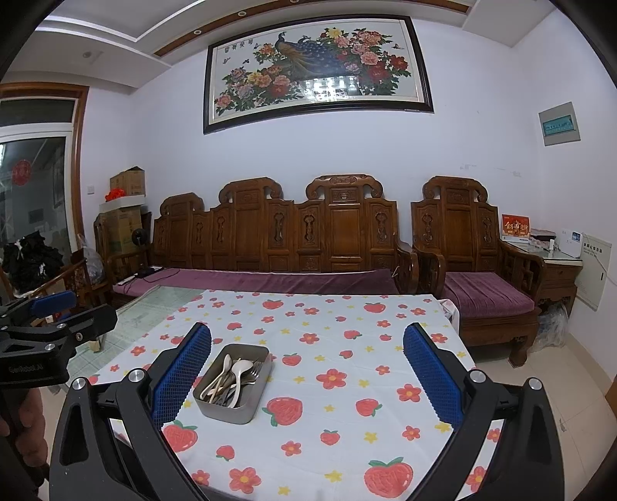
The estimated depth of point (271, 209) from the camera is 1.7m.
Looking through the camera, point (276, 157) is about 1.6m away.
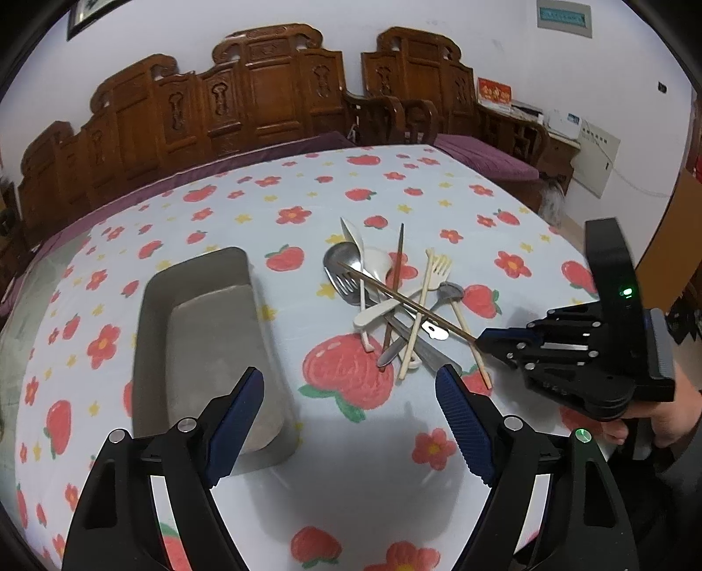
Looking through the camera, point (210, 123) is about 0.9m away.
